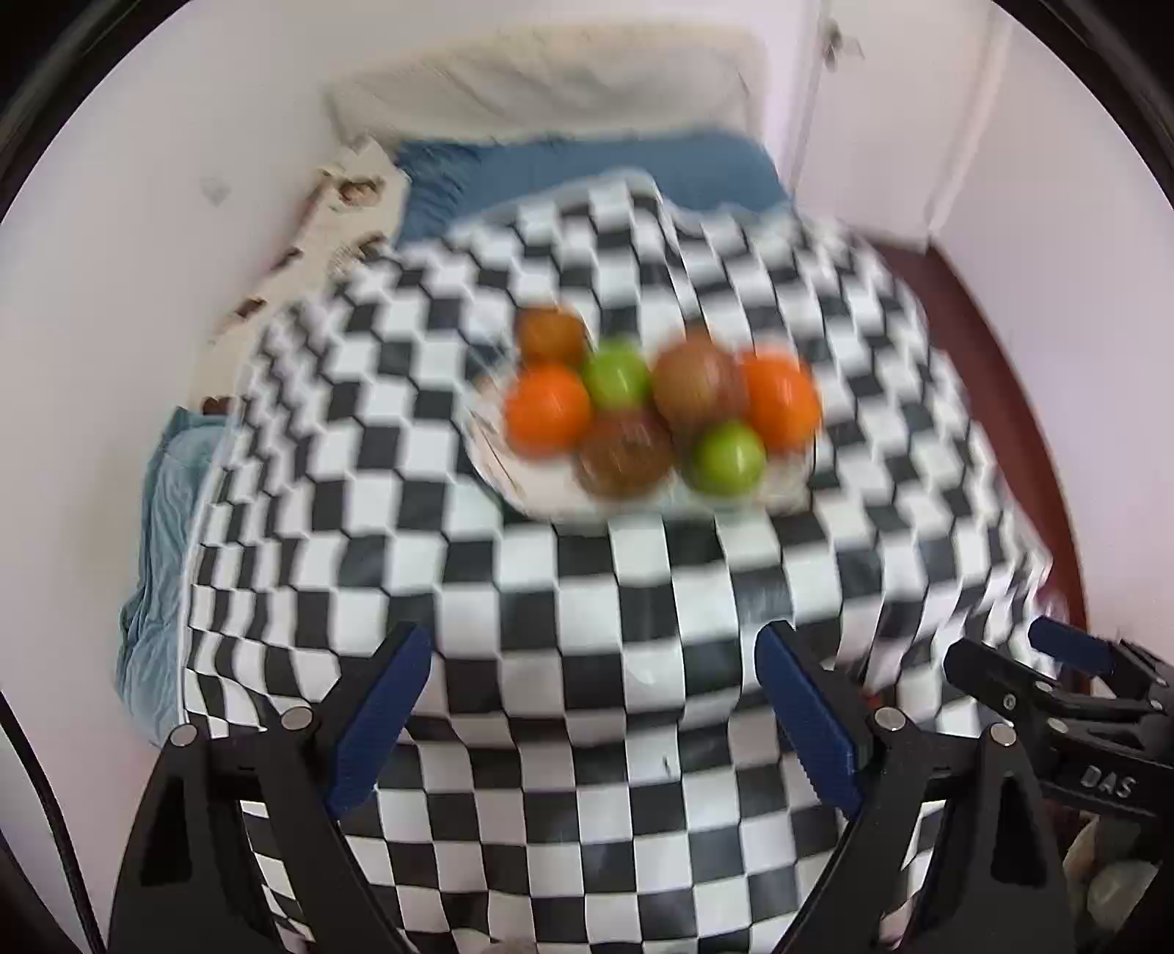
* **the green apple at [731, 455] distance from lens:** 302 mm
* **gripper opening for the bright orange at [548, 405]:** 65 mm
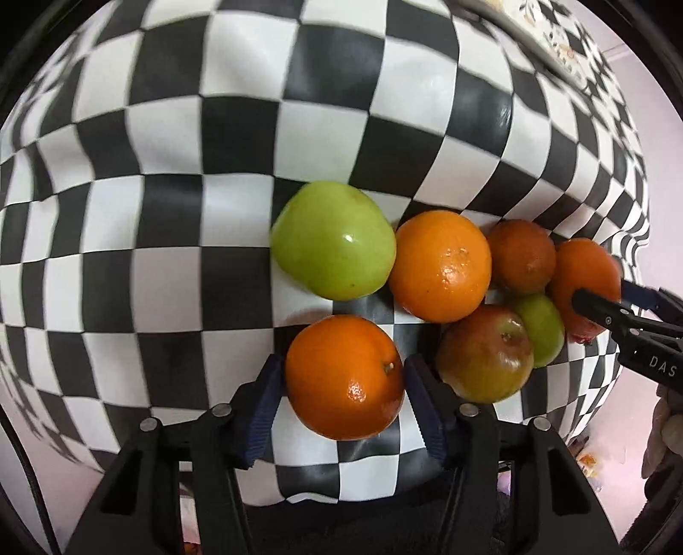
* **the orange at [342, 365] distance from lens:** 97 mm
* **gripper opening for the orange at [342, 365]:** 50 mm
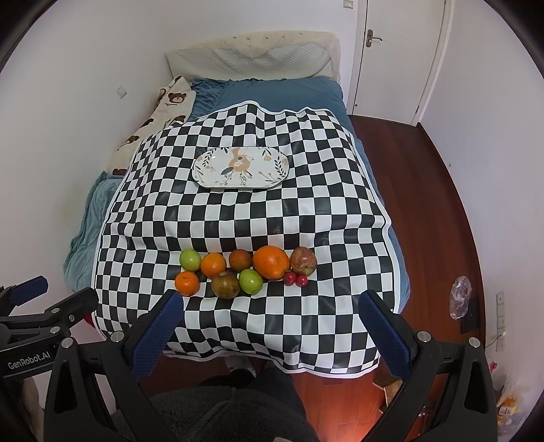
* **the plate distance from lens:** 522 mm
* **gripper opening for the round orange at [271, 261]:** 68 mm
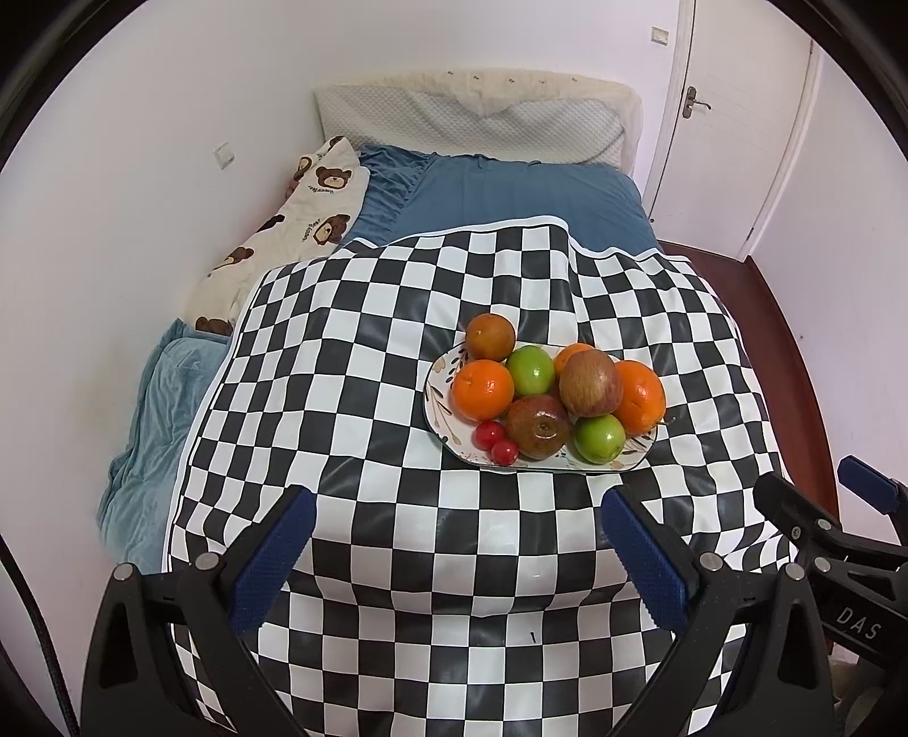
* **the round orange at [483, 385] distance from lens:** 356 mm
